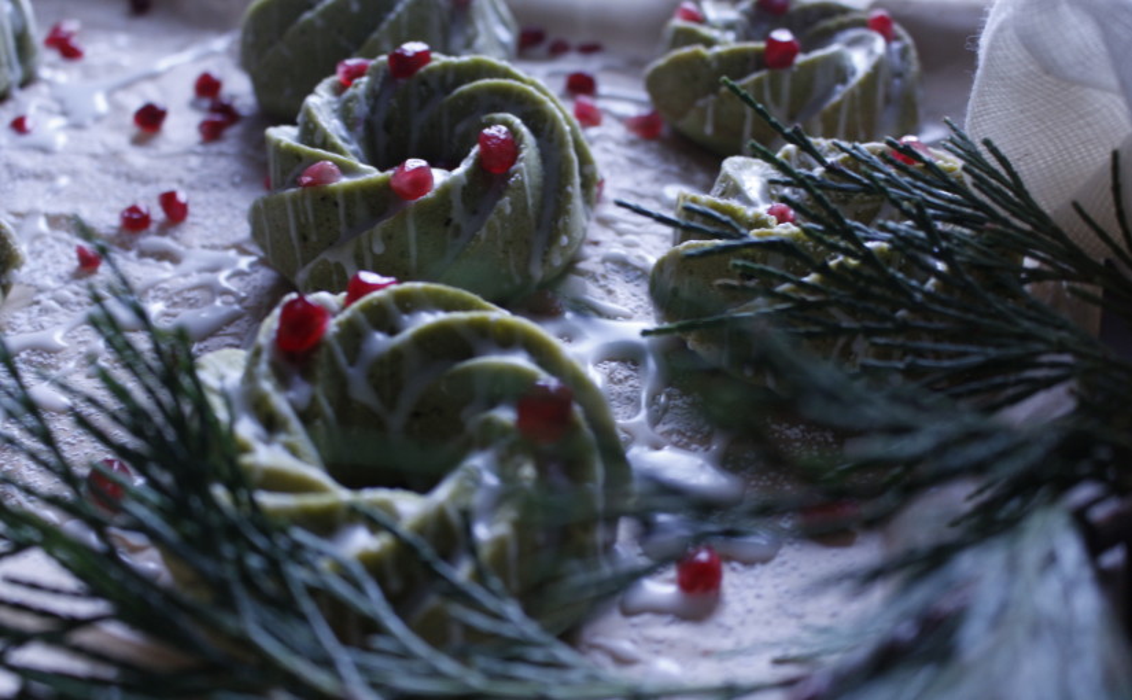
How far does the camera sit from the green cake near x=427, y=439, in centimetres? 37.0 cm
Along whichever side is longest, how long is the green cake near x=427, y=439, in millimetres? 82 mm
